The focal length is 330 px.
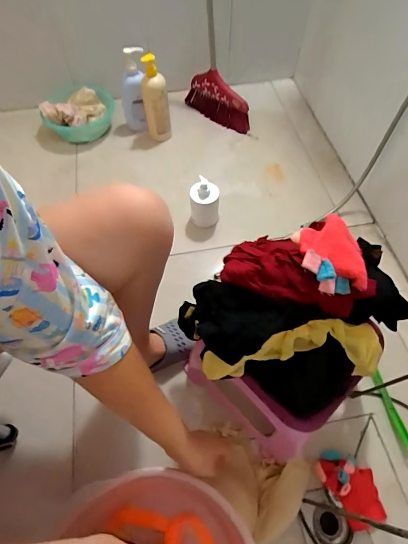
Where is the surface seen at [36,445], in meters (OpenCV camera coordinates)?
(-0.378, 0.392, 0.748)

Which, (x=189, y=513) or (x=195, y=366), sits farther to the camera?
(x=195, y=366)

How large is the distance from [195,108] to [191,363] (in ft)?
3.287

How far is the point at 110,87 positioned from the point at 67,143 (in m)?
0.253

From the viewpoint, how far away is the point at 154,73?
1037mm

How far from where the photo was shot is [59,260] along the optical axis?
13.12 inches

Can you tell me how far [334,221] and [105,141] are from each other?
1.016m

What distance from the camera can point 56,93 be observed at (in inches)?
50.41

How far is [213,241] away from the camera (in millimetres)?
1021

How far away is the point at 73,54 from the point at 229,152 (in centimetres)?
65.9

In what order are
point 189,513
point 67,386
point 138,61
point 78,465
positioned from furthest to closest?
point 138,61, point 67,386, point 78,465, point 189,513

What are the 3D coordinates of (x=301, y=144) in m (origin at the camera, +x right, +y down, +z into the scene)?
(0.348, -0.455, 1.186)

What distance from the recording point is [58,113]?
3.843 feet

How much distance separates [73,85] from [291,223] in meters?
0.963

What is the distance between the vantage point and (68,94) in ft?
4.159

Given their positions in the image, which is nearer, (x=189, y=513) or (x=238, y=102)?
(x=189, y=513)

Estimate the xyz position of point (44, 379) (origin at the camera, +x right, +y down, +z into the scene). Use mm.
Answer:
(-393, 264, 814)

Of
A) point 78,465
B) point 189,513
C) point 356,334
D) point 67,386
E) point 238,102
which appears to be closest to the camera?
point 356,334

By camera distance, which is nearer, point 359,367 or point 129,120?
point 359,367

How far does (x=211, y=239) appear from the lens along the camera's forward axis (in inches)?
40.49

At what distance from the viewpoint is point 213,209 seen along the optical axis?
37.34 inches

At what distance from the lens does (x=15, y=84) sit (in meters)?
1.298

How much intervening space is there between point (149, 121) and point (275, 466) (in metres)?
1.111
